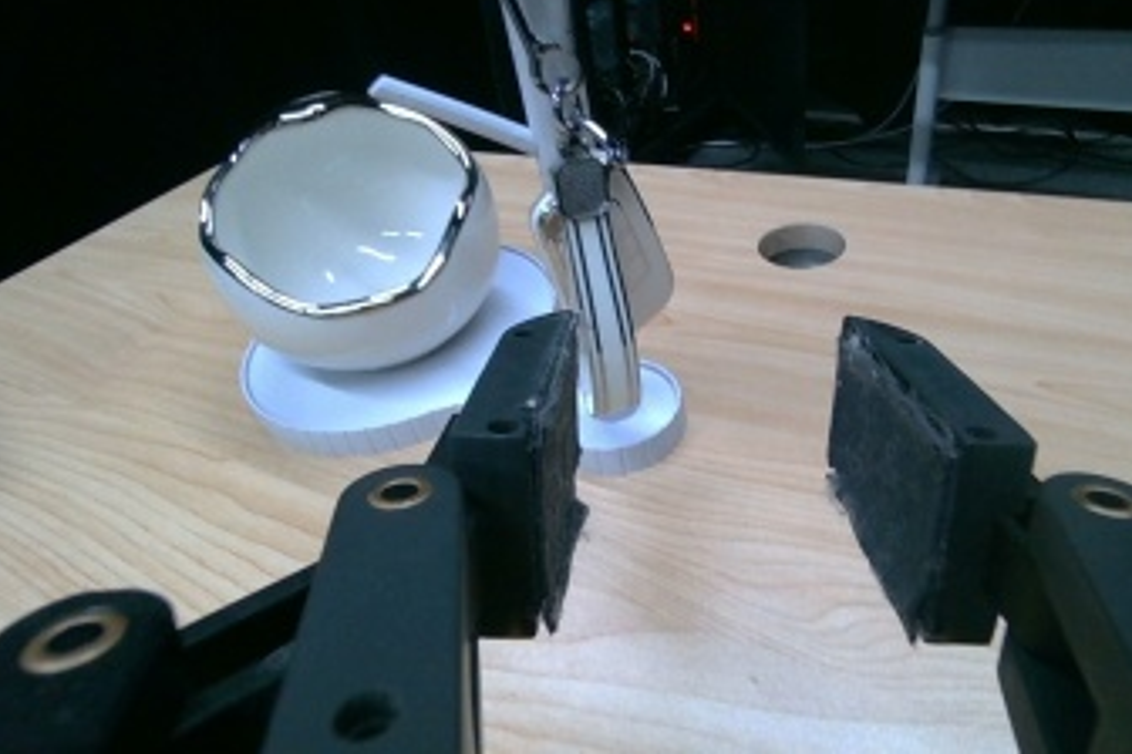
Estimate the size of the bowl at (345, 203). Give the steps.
Physical span ≈ 13.1 cm
Opposite edges: (252, 134), (452, 334)
Apparent span = √((452 - 252)² + (334 - 134)²) = 283 px
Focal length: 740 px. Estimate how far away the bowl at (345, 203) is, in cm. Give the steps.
Depth = focal length × physical span / apparent span = 740 × 13.1 / 283 = 34.3 cm
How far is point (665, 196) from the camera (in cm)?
49.5
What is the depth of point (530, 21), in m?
0.205
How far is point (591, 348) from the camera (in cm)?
24.3
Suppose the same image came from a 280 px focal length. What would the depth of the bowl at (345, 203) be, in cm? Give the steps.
Depth = focal length × physical span / apparent span = 280 × 13.1 / 283 = 13.0 cm
